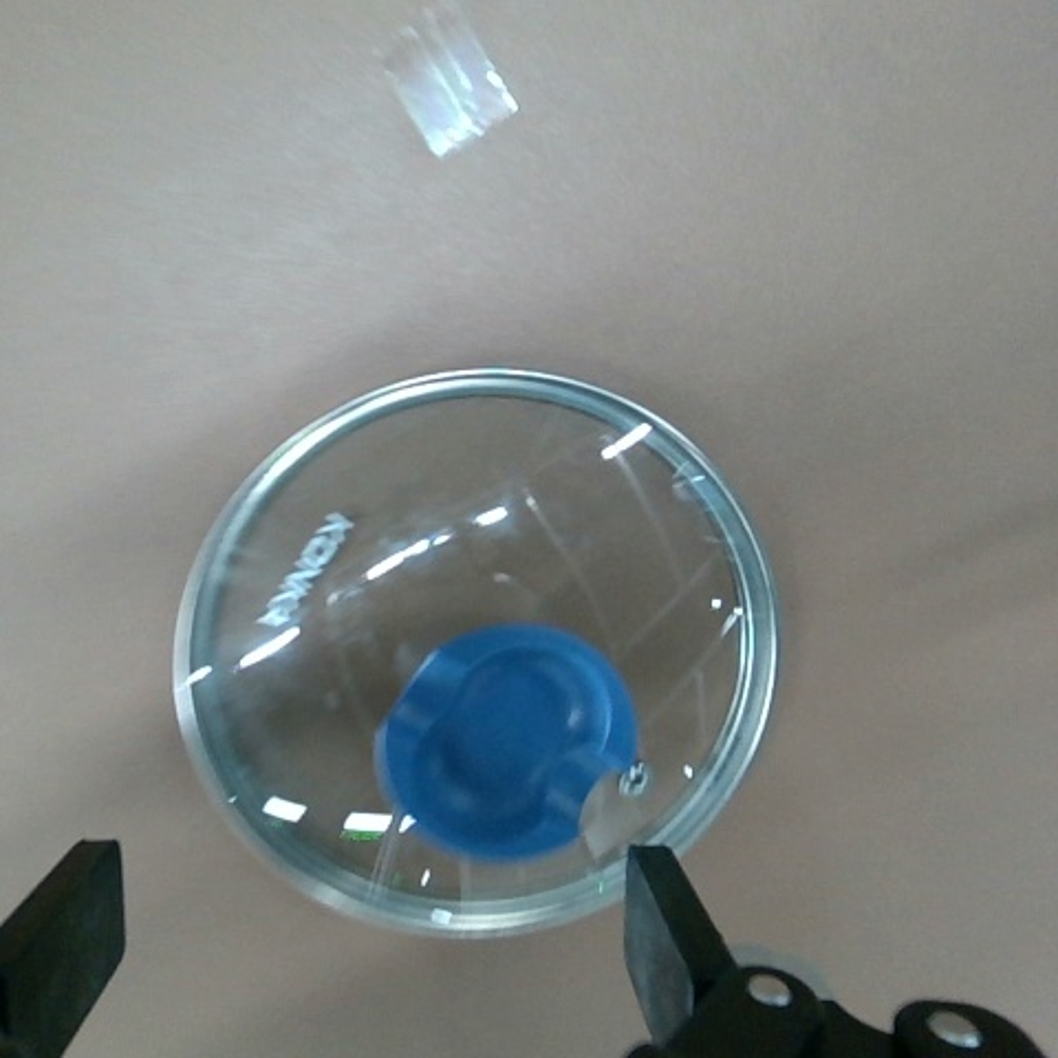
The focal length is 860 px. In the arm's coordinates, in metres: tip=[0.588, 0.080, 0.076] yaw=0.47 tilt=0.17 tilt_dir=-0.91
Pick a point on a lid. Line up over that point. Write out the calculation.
Lid: pixel (389, 732)
Spot straight below the gripper: (383, 750)
Offset right in the image ≈ 0.001 m
Offset up in the image ≈ 0.004 m
Image right, in the arm's axes = (cos(yaw), sin(yaw)) = (cos(0.47), sin(0.47)) = (0.892, 0.453)
Image up, in the arm's axes = (-sin(yaw), cos(yaw)) = (-0.453, 0.892)
Move = offset right * image right + offset up * image up = 0.001 * (0.892, 0.453) + 0.004 * (-0.453, 0.892) = (-0.001, 0.004) m
New position = tip + move = (0.588, 0.080) + (-0.001, 0.004) = (0.587, 0.084) m
Distance to move = sqrt((-0.001)^2 + 0.004^2) = 0.004 m
Lined up already (within 0.02 m)? 0.004 < 0.02, so yes
